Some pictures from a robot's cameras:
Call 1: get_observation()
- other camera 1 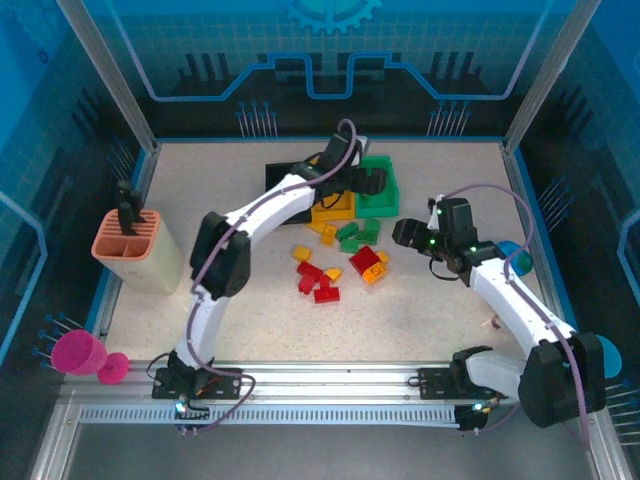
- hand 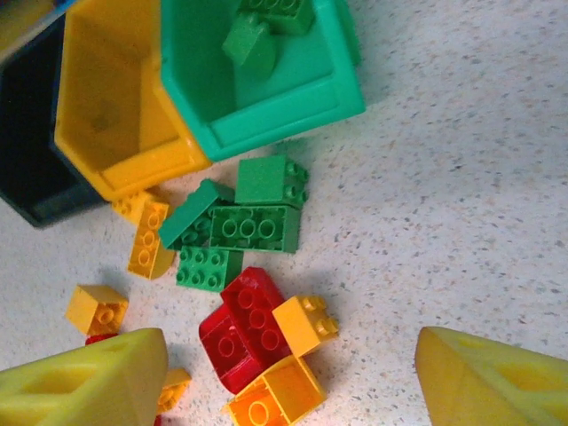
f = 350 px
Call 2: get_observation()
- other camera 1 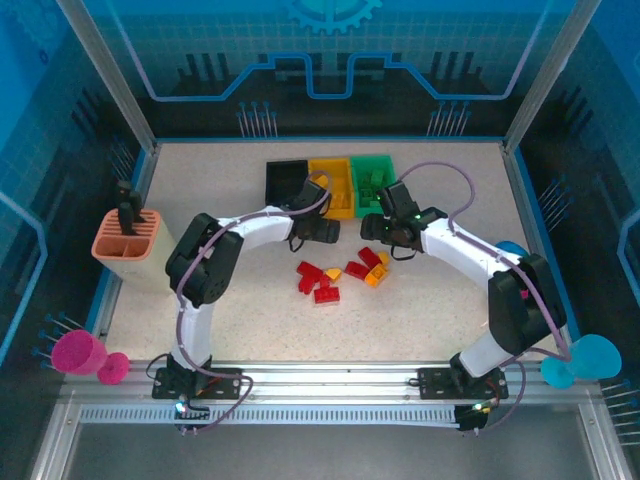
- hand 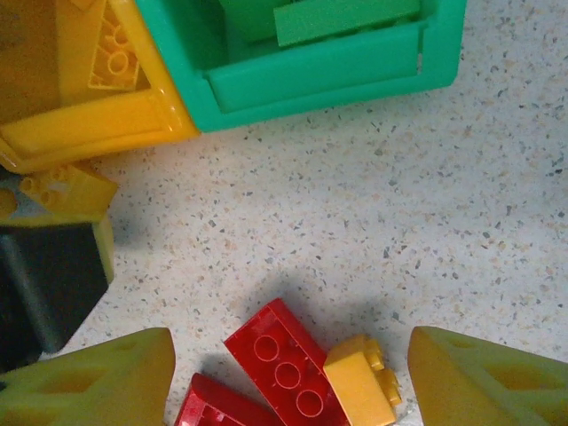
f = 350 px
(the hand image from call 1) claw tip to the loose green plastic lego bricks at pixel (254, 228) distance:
0.167 m
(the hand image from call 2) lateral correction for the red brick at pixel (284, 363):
0.002 m left
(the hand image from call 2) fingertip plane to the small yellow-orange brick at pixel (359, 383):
0.033 m
